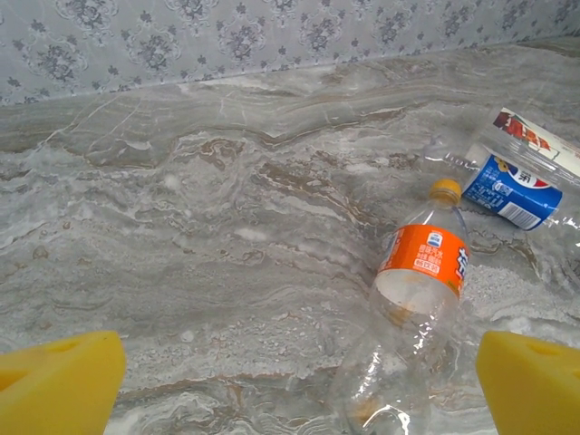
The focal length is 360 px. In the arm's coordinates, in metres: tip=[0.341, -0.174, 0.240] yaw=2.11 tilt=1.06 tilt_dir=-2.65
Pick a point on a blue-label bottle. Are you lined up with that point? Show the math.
Blue-label bottle: pixel (512, 186)
Going straight down, the gripper lands at: (274, 426)
Gap right in the picture: about 0.228 m
Gap up in the picture: about 0.205 m
Picture right, in the arm's axes = (cos(yaw), sin(yaw)) = (cos(2.11), sin(2.11)) = (-0.513, 0.858)
Picture up, in the arm's axes = (-sin(yaw), cos(yaw)) = (-0.858, -0.513)
Move = gap right * picture right + gap up * picture up = 0.228 * (-0.513, 0.858) + 0.205 * (-0.858, -0.513) = (-0.293, 0.090) m
New position = tip + move = (0.341, -0.174) + (-0.293, 0.090) = (0.048, -0.084) m
Distance to move = sqrt((-0.293)^2 + 0.090^2) = 0.307 m
Lined up (within 0.02 m)? 0.307 >= 0.02, so no
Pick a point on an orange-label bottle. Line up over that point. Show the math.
Orange-label bottle: pixel (421, 262)
Going straight down, the gripper lands at: (274, 426)
Gap right in the picture: about 0.112 m
Gap up in the picture: about 0.110 m
Picture right, in the arm's axes = (cos(yaw), sin(yaw)) = (cos(2.11), sin(2.11)) = (-0.513, 0.858)
Picture up, in the arm's axes = (-sin(yaw), cos(yaw)) = (-0.858, -0.513)
Move = gap right * picture right + gap up * picture up = 0.112 * (-0.513, 0.858) + 0.110 * (-0.858, -0.513) = (-0.152, 0.040) m
New position = tip + move = (0.341, -0.174) + (-0.152, 0.040) = (0.189, -0.134) m
Distance to move = sqrt((-0.152)^2 + 0.040^2) = 0.157 m
Lined up before moving (within 0.02 m)? 0.157 >= 0.02, so no
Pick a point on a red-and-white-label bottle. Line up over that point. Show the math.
Red-and-white-label bottle: pixel (535, 136)
Going straight down, the gripper lands at: (274, 426)
Gap right in the picture: about 0.269 m
Gap up in the picture: about 0.268 m
Picture right, in the arm's axes = (cos(yaw), sin(yaw)) = (cos(2.11), sin(2.11)) = (-0.513, 0.858)
Picture up, in the arm's axes = (-sin(yaw), cos(yaw)) = (-0.858, -0.513)
Move = gap right * picture right + gap up * picture up = 0.269 * (-0.513, 0.858) + 0.268 * (-0.858, -0.513) = (-0.368, 0.093) m
New position = tip + move = (0.341, -0.174) + (-0.368, 0.093) = (-0.027, -0.081) m
Distance to move = sqrt((-0.368)^2 + 0.093^2) = 0.380 m
Lined up before moving (within 0.02 m)? 0.380 >= 0.02, so no
